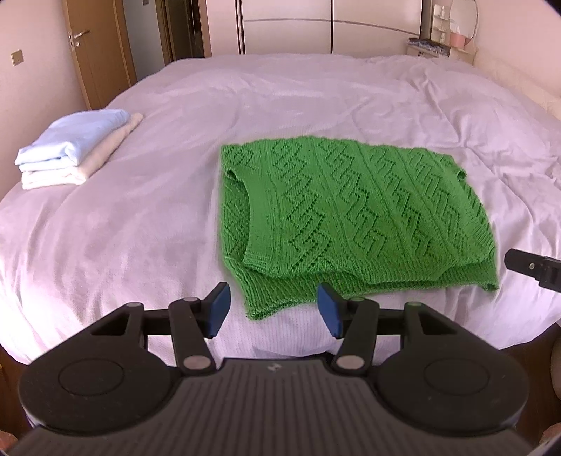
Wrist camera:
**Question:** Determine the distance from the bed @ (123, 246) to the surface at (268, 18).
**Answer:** 2.236 m.

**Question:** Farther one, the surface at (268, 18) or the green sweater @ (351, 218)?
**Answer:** The surface at (268, 18).

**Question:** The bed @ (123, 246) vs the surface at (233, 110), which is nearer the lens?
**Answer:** The bed @ (123, 246).

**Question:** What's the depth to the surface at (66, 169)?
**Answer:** 0.383 m.

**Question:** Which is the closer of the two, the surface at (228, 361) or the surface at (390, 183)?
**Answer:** The surface at (228, 361).

